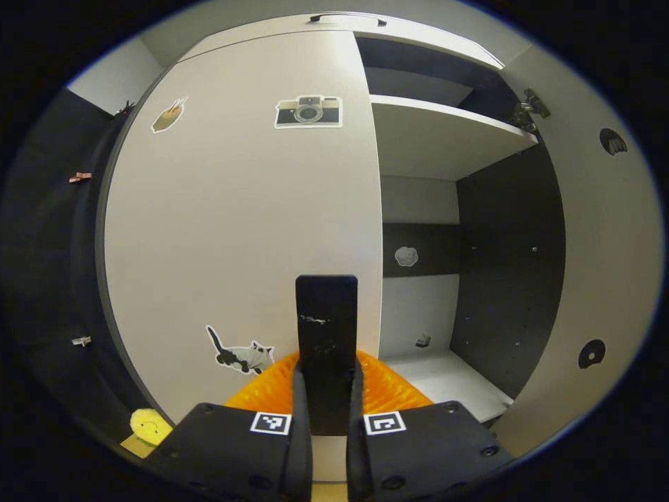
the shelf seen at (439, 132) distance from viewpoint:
9.2 inches
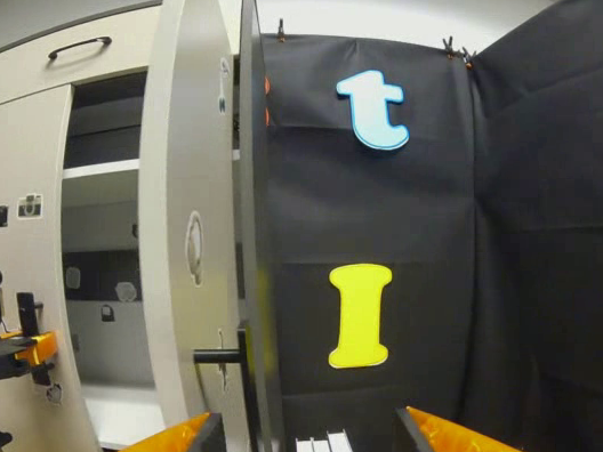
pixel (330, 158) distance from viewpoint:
32.0 inches
